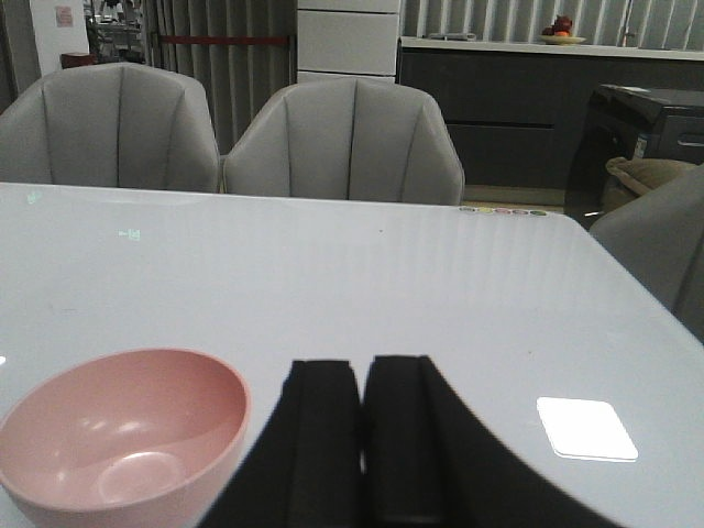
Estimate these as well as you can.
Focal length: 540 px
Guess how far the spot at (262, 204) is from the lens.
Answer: around 85.2 cm
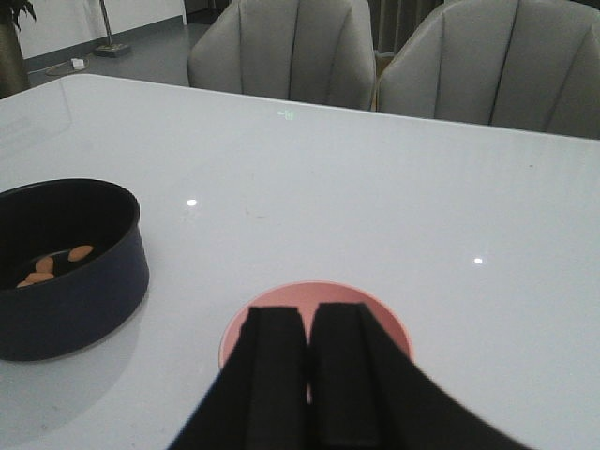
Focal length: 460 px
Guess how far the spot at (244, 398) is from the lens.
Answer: around 7.7 cm
